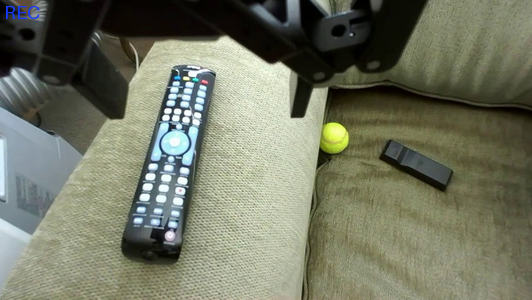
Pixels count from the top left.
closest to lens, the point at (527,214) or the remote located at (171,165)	the remote located at (171,165)
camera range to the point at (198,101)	0.318 m
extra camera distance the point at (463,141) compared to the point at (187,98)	0.310 m
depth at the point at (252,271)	0.311 m
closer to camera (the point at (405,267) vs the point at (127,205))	the point at (127,205)
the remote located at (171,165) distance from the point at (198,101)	0.076 m
